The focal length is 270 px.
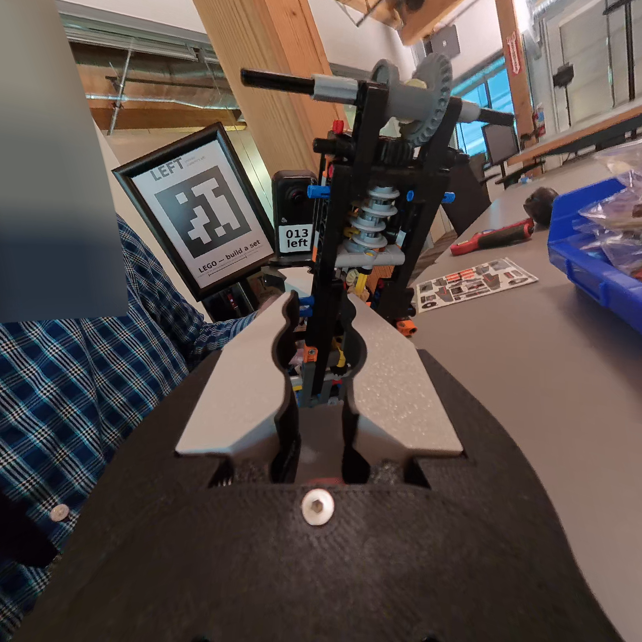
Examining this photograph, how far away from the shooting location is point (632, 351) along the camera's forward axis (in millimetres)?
210

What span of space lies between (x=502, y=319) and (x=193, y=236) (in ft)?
2.04

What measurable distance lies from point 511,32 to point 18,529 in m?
5.38

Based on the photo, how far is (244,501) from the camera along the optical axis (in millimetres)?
50

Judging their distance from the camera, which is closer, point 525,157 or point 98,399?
point 98,399

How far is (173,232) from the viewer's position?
2.004 ft

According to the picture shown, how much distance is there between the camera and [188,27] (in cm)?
181.7

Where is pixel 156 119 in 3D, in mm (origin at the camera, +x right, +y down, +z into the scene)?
(-1915, -2357, 3145)

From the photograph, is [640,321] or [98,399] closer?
[640,321]

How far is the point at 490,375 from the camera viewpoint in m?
0.25

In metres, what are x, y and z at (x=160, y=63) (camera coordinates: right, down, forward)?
(-1.416, -2.271, 2.374)

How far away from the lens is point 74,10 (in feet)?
4.66

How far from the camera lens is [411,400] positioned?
7.5 cm

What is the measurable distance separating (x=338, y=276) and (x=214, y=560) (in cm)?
12.9

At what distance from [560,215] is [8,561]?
1.887ft

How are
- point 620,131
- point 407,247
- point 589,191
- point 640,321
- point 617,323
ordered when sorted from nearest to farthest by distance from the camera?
point 407,247 → point 640,321 → point 617,323 → point 589,191 → point 620,131

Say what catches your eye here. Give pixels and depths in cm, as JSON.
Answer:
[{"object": "sticker sheet", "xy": [475, 281], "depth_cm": 45.3}, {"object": "blue bin", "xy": [590, 267], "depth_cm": 24.4}, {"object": "framed sign", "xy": [198, 215], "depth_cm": 61.3}]

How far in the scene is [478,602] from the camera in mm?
39
